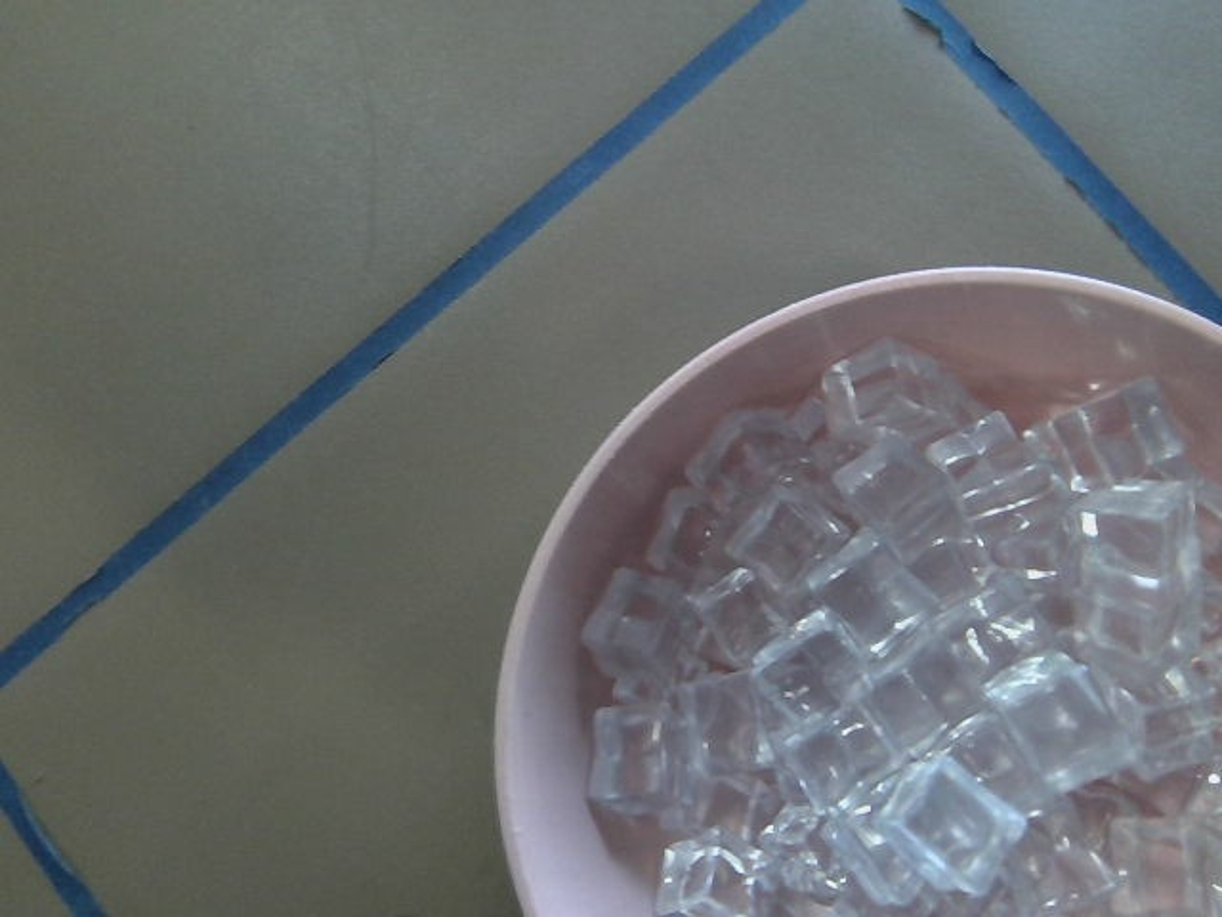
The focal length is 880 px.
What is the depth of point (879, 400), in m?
0.23
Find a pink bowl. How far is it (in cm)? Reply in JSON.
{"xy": [1033, 339], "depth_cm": 20.8}
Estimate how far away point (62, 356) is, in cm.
30.8
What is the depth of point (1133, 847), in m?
0.23
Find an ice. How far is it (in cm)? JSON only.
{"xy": [711, 868], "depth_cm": 23.5}
